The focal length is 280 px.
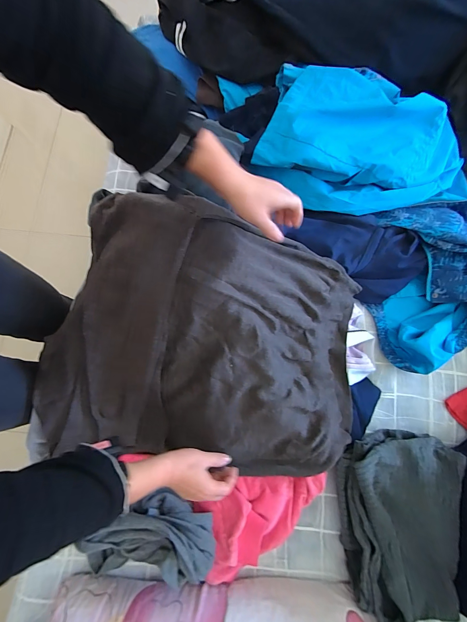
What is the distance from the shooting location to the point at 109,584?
1.677 feet

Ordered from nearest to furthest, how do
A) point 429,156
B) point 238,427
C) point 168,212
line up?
point 168,212, point 238,427, point 429,156

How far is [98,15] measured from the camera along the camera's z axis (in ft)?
0.807

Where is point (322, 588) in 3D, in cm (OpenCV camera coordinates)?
(16.6, 51.8, 52.6)

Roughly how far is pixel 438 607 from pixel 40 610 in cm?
73.7

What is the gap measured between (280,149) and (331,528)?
758 mm

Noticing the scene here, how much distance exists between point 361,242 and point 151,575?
0.781m

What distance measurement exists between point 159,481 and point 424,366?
54.6cm

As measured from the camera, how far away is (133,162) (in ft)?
1.111

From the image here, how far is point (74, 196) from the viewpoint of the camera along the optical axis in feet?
3.876

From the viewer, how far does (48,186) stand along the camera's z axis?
1.182m

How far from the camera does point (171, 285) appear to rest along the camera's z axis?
440 millimetres

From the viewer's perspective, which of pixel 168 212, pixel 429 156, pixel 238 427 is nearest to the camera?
pixel 168 212

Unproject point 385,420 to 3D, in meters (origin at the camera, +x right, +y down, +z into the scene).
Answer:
(0.328, 0.235, 0.608)

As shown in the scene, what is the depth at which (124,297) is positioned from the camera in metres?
0.465

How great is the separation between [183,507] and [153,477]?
0.194 meters

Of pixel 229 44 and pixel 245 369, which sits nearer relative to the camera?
pixel 245 369

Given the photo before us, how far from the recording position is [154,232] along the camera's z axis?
0.430m

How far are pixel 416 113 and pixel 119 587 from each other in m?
1.005

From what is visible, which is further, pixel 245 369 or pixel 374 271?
pixel 374 271

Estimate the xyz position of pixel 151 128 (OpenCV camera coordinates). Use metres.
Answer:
(-0.085, -0.190, 0.293)

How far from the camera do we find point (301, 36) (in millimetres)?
553

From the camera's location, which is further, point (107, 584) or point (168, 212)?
point (107, 584)
